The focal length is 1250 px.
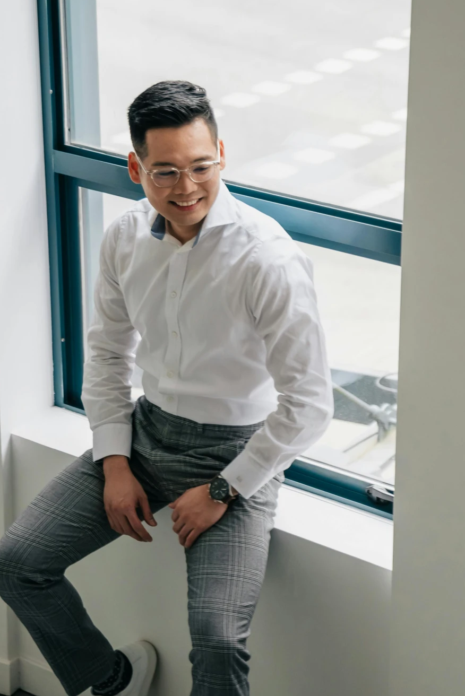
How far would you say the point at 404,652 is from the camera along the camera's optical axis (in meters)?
2.50

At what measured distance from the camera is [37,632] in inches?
110

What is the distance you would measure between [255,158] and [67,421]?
2.86ft

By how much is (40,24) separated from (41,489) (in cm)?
112

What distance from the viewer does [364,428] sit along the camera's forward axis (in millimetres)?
2775

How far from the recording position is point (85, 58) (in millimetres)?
3025

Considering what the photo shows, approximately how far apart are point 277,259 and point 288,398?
28 centimetres

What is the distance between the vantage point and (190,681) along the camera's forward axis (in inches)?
117

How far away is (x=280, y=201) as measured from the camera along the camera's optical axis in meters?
2.73

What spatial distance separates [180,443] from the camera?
8.87 feet

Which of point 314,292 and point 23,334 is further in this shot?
point 23,334

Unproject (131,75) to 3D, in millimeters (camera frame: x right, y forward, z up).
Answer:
(-239, 2947, 645)

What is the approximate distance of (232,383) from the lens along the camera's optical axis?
2613mm

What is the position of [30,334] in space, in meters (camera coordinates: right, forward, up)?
(-0.51, 3.14, 0.03)

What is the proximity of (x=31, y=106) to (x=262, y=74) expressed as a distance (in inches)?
25.1

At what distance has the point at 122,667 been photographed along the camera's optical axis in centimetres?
291

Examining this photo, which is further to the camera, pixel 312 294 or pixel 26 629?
pixel 26 629

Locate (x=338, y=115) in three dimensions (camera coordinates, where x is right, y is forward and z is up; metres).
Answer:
(0.22, 2.59, 0.48)

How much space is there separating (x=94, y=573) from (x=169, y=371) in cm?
70

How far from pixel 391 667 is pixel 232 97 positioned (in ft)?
4.15
